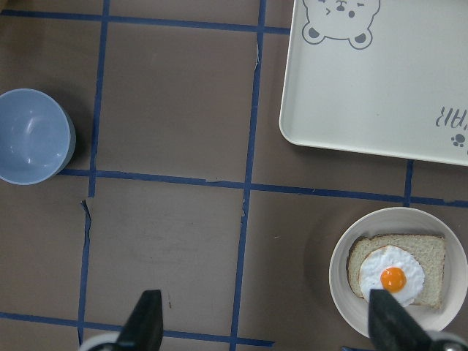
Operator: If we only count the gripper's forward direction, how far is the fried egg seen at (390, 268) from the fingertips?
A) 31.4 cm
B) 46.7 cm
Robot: A)
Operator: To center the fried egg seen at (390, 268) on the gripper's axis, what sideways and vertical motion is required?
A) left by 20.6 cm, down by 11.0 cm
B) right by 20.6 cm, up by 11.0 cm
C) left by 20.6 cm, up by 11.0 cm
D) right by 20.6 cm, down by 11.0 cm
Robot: D)
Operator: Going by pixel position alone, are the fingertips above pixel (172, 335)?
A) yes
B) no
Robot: A)
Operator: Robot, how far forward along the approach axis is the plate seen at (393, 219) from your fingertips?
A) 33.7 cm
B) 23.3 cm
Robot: A)
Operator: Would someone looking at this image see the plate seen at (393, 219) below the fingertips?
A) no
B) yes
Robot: A)
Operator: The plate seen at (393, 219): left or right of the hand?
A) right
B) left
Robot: A)
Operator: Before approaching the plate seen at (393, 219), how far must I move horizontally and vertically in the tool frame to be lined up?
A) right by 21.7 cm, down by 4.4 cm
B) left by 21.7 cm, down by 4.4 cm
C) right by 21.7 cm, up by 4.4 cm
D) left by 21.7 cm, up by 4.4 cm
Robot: A)
